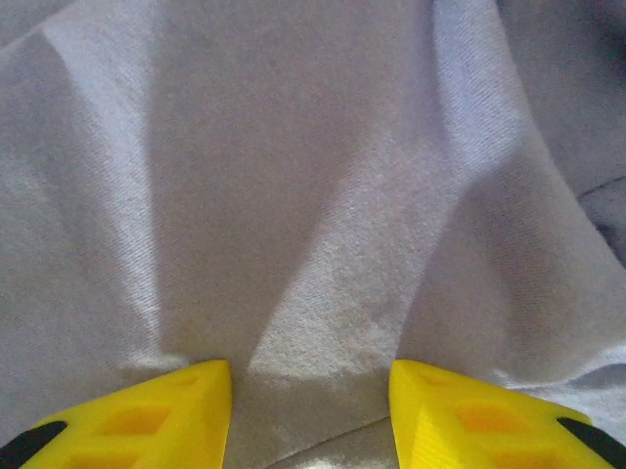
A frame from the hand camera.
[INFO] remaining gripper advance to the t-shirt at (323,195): 13 mm.
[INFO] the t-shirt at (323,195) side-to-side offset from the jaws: 3 mm to the right.
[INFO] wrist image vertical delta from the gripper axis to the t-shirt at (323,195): 43 mm up.
